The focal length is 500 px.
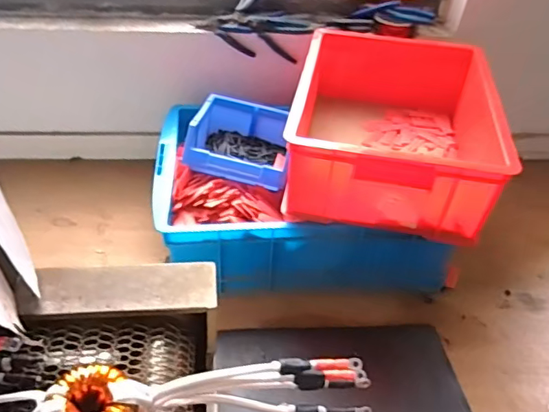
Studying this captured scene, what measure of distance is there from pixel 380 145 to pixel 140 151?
0.576 meters

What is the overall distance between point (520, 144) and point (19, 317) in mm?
1166

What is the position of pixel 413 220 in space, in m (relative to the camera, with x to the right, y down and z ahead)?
(0.203, 0.022, 0.747)

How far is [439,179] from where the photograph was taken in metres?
0.687

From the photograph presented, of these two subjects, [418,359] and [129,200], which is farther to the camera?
[129,200]

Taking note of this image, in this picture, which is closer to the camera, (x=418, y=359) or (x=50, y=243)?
(x=418, y=359)

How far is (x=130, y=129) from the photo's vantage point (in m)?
1.157

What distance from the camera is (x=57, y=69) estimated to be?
1.039 metres

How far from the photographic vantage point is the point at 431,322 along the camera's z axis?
2.780 ft

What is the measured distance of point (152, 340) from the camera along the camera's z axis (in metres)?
0.545

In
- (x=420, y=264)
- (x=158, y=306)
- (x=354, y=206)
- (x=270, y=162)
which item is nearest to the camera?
(x=158, y=306)

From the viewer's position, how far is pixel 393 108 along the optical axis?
1048 mm

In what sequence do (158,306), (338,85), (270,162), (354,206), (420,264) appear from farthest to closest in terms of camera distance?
(338,85), (270,162), (420,264), (354,206), (158,306)

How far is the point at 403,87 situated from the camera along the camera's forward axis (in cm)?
102.7

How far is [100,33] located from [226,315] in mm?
638

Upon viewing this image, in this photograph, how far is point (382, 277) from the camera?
849 mm

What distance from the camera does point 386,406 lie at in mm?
720

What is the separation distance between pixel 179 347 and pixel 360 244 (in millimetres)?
372

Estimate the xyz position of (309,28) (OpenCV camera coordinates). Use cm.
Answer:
(6.8, -34.7, 99.9)

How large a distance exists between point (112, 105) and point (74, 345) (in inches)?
28.40

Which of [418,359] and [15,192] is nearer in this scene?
[418,359]

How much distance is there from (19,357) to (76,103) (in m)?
0.727

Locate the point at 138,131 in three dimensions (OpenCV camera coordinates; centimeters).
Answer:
(-32.2, -17.4, 116.4)
